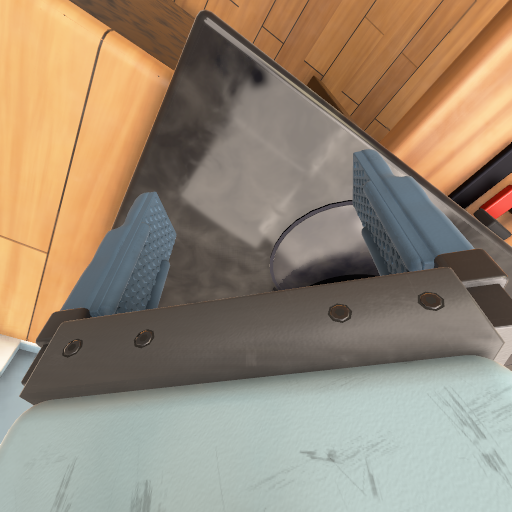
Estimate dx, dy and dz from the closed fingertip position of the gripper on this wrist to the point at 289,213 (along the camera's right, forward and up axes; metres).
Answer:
(0.042, 0.228, 0.024)

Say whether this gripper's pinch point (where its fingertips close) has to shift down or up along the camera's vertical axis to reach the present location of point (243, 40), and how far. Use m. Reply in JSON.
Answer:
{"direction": "up", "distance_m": 0.161}

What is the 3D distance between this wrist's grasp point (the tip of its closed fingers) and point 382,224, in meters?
0.07

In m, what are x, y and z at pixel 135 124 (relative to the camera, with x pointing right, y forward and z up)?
(-0.135, 0.335, 0.148)

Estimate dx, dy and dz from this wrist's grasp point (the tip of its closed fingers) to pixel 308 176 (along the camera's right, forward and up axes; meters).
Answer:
(0.061, 0.195, 0.062)

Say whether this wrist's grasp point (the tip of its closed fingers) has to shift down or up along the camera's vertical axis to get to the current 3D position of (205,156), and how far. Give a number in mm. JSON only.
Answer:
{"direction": "up", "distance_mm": 80}

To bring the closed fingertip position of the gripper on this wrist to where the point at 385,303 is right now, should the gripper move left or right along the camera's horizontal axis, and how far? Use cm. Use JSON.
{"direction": "right", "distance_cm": 2.6}

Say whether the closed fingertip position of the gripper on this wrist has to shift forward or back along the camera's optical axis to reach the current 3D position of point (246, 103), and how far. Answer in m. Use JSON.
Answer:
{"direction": "forward", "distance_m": 0.143}

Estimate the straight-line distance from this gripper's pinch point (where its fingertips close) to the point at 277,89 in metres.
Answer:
0.19

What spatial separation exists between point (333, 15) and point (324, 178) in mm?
954

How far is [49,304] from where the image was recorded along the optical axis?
537 millimetres

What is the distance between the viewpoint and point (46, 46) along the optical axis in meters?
0.29

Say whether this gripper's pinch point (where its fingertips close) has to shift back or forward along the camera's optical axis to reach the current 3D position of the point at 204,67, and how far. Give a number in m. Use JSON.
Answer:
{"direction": "forward", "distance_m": 0.123}

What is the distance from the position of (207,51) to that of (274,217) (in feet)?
0.62

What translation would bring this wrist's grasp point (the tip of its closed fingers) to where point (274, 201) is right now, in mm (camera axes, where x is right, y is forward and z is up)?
(23, 216, 37)

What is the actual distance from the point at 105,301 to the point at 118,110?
0.30 m

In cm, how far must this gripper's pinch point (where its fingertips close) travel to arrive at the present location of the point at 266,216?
23.2

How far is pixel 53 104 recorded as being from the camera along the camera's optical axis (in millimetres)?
320

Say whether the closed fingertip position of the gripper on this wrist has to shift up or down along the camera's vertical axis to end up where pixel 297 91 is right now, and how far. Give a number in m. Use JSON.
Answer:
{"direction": "up", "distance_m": 0.129}

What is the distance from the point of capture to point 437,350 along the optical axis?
5.2 cm
